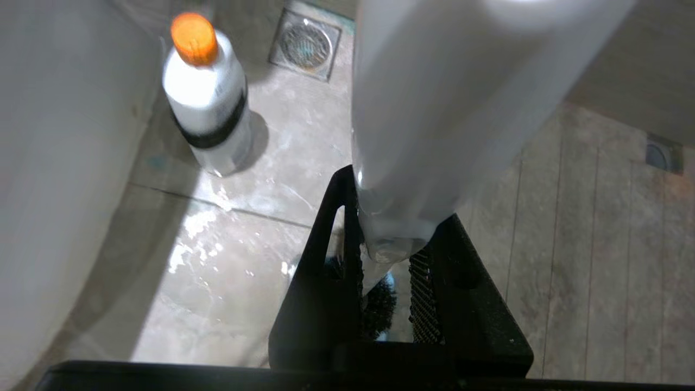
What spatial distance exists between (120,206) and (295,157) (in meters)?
0.24

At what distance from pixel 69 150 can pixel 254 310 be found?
0.28 m

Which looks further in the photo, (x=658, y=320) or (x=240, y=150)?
(x=658, y=320)

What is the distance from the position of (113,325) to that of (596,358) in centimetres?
71.0

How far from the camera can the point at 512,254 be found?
1.824ft

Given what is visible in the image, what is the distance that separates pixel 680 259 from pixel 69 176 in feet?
3.11

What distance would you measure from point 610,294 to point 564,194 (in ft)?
0.60

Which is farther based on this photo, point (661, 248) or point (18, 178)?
point (661, 248)

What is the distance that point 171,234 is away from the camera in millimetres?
464

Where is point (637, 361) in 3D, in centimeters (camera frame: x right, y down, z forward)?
(48.3, 27.8, 57.6)

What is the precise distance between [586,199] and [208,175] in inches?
24.78

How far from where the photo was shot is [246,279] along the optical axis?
18.82 inches

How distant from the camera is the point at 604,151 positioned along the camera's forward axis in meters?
0.65

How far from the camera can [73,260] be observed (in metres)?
0.40

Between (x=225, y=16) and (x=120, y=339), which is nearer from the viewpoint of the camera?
(x=120, y=339)

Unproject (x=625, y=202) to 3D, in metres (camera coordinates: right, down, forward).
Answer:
(0.509, 0.016, 0.635)

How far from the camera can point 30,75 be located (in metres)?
0.28

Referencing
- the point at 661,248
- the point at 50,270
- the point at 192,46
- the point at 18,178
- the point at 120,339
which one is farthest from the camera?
the point at 661,248

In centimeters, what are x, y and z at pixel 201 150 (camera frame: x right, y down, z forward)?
(-16.0, -4.8, 38.5)

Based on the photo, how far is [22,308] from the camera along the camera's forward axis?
345mm

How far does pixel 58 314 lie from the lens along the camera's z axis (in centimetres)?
40.4

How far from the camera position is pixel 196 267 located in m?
0.47

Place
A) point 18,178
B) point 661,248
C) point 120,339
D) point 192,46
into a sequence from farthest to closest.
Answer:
point 661,248 → point 120,339 → point 18,178 → point 192,46
